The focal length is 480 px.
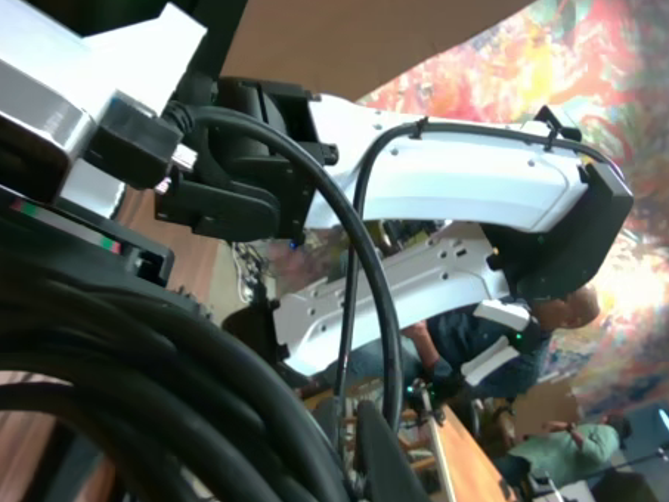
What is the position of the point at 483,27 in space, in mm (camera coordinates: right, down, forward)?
(257, -386, 811)

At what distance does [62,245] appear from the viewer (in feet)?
0.42

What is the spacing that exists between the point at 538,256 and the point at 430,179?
129mm

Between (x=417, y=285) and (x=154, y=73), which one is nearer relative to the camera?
(x=154, y=73)

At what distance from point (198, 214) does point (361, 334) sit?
214 millimetres

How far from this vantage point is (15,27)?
0.09 metres

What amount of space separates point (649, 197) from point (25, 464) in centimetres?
304.1

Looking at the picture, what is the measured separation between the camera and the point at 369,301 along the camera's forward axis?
37.4 centimetres

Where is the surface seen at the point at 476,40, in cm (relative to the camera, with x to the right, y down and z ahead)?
(65.4, -96.8, 216.8)

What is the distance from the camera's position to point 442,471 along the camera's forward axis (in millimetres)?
1420

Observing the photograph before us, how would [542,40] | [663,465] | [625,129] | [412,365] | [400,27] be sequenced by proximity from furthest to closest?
1. [663,465]
2. [625,129]
3. [542,40]
4. [412,365]
5. [400,27]

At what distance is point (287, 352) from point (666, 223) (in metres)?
3.05

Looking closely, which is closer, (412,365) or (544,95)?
(412,365)

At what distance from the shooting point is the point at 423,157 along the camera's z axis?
0.26m

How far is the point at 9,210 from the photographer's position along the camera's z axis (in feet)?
0.41

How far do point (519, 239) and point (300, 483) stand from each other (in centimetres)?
32.5

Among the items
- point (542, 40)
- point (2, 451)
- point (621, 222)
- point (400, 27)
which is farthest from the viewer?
point (542, 40)

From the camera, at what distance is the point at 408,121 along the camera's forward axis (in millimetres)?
273

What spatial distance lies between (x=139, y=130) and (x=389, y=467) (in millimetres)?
81

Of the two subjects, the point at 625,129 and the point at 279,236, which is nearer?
the point at 279,236

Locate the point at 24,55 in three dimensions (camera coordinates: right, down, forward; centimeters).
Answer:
(-5.7, -3.6, 8.9)

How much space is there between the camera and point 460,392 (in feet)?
5.24

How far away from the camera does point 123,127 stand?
9.9 centimetres
